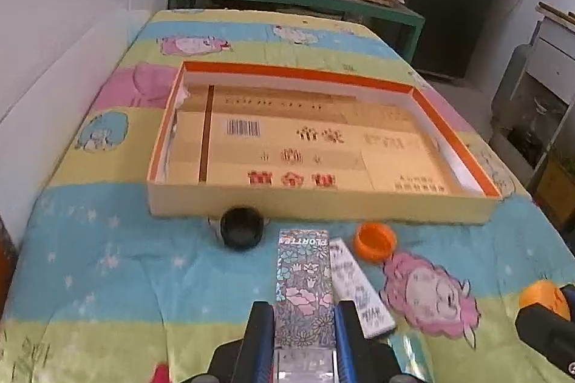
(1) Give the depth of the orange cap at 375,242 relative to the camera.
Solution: 278 mm
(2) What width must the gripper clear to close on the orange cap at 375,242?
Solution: 32 mm
